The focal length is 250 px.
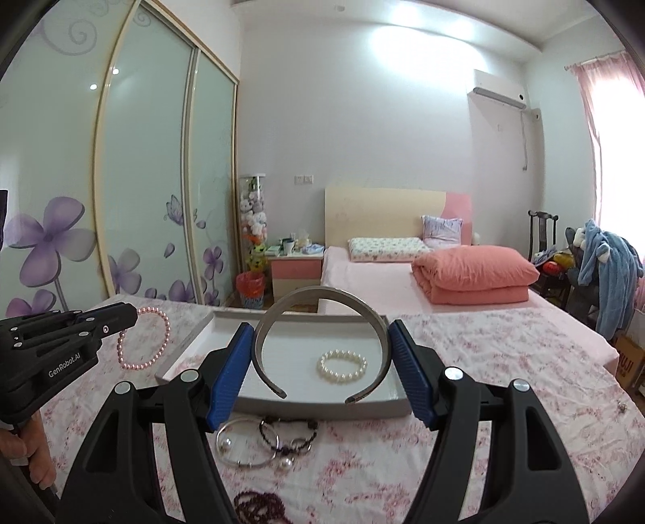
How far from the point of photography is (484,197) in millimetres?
2176

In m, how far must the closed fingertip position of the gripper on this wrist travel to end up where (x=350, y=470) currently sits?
0.173

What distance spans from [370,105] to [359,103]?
10.7 centimetres

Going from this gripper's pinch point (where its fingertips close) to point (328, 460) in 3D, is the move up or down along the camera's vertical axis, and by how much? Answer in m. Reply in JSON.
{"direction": "down", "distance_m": 0.161}

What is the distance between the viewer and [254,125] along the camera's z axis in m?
2.142

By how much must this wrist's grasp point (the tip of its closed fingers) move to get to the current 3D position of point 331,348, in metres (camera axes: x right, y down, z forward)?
(0.014, 0.104, 0.257)

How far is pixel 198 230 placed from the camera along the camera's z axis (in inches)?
65.59

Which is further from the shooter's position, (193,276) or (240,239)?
(240,239)

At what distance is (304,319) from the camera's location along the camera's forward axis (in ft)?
1.429

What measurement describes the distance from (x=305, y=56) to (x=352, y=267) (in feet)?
7.184

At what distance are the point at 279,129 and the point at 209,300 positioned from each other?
1692mm

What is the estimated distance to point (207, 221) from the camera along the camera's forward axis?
180.7cm

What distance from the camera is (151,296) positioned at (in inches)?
45.78

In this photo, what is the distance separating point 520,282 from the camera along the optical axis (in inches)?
41.11

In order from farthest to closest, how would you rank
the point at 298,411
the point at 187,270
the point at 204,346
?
the point at 187,270, the point at 204,346, the point at 298,411

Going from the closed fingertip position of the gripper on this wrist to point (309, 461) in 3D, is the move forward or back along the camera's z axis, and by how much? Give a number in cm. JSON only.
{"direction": "forward", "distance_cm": 5.8}

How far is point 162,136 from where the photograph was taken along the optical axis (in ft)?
3.741

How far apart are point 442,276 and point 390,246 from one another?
89.7 centimetres

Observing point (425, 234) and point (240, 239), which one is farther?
point (240, 239)

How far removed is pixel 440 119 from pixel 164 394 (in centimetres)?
274.5

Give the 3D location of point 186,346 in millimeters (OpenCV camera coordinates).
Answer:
(-215, 134, 335)

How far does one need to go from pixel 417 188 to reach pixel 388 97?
3.198 feet

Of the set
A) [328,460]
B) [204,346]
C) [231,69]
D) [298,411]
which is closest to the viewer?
[328,460]

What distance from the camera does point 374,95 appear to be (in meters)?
2.004

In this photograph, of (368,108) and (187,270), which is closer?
(187,270)

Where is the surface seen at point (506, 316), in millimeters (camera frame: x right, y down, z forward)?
(415, 124, 438)

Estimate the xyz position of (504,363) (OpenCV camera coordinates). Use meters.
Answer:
(0.292, 0.163, 0.295)
